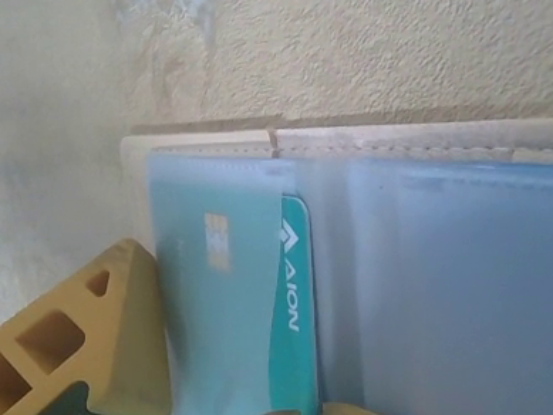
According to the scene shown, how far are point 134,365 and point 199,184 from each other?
3.9 cm

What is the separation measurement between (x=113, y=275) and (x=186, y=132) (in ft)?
0.11

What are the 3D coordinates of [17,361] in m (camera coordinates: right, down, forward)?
(-0.047, 0.028, 0.104)

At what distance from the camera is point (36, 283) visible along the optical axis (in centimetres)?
24.1

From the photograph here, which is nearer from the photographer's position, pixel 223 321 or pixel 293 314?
pixel 293 314

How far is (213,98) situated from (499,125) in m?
0.06

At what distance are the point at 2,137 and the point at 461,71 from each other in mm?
207

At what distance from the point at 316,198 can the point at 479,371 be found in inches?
1.42

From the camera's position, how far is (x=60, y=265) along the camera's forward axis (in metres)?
0.21

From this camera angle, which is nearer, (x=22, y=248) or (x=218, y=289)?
(x=218, y=289)

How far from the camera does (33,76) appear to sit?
18.7 centimetres

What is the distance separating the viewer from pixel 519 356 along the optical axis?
6.8 centimetres

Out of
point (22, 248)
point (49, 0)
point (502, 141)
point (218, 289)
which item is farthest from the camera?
point (22, 248)

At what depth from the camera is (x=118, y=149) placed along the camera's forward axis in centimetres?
15.0

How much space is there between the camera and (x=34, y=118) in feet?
0.64

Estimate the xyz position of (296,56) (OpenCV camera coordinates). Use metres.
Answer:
(0.003, -0.024, 0.091)

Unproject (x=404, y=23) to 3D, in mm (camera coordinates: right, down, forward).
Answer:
(17, -24, 74)

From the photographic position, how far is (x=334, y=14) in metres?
0.08

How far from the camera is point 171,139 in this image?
0.418ft

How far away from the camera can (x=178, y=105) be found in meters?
0.12

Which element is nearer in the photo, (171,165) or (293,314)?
(293,314)

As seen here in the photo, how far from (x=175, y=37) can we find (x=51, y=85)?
0.249 ft

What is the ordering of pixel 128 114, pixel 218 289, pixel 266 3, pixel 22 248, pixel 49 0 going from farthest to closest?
1. pixel 22 248
2. pixel 49 0
3. pixel 128 114
4. pixel 218 289
5. pixel 266 3
